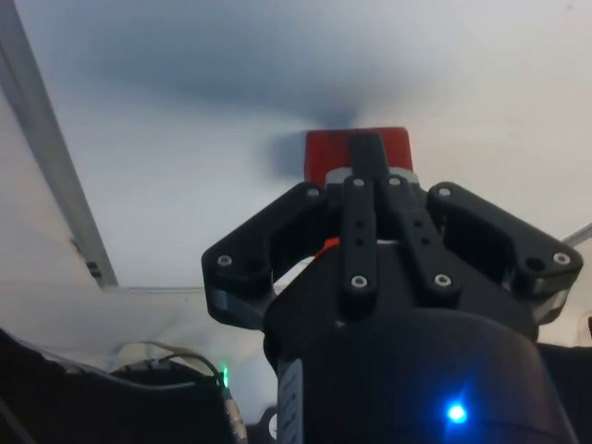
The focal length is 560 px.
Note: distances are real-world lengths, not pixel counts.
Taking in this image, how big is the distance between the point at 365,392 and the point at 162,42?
6.46 inches

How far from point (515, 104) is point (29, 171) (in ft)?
0.863

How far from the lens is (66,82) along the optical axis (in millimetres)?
238

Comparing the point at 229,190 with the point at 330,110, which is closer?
the point at 330,110

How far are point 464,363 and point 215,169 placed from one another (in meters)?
0.224

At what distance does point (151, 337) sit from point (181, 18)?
2.061ft

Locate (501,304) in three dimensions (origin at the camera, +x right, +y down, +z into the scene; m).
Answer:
(0.050, 0.018, 0.138)

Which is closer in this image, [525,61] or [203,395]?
[525,61]

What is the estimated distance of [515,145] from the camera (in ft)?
0.997

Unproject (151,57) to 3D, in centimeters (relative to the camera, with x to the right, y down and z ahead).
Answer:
(-5.8, -6.9, 22.6)

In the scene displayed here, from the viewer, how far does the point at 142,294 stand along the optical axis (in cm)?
57.6

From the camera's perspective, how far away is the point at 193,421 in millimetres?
868

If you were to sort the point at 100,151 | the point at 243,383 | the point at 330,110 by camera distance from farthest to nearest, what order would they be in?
1. the point at 243,383
2. the point at 100,151
3. the point at 330,110

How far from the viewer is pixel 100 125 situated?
0.878ft

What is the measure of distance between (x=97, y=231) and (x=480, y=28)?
275 millimetres

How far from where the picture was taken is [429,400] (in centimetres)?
10.4

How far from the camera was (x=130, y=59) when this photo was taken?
22.6cm

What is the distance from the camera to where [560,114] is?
0.277 m

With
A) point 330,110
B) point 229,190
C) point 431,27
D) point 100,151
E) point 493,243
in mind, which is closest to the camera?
point 493,243

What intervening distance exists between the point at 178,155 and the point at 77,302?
0.354 meters

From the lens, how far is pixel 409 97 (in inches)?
10.13

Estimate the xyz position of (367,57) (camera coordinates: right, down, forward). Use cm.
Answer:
(2.9, -7.1, 23.0)
